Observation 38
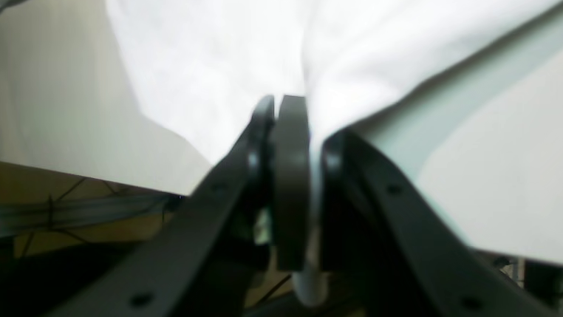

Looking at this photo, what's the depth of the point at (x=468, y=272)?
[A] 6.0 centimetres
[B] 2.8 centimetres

[A] 6.0 centimetres

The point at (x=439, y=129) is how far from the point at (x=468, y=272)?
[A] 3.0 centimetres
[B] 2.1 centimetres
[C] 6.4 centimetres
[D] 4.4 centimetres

[C] 6.4 centimetres

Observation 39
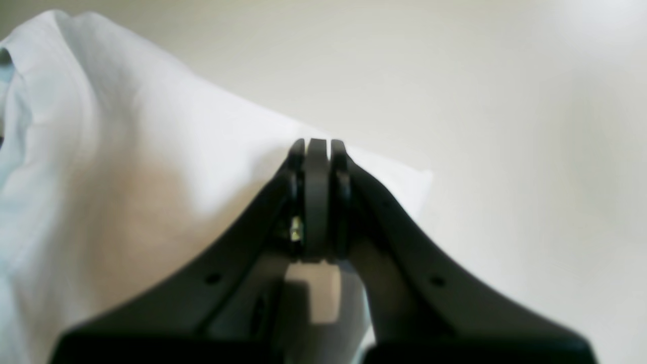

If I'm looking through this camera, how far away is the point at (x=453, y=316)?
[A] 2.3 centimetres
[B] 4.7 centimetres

[B] 4.7 centimetres

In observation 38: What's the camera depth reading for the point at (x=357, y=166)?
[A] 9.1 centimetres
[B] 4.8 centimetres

[A] 9.1 centimetres

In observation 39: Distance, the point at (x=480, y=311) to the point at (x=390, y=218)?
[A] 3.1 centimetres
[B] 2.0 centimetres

[A] 3.1 centimetres

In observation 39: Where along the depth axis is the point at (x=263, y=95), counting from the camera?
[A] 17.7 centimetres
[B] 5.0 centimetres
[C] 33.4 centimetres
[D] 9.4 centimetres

[A] 17.7 centimetres

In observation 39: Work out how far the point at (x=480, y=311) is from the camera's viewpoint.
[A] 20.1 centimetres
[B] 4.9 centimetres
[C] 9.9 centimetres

[B] 4.9 centimetres

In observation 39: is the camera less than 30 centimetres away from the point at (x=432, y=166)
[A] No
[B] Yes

[B] Yes

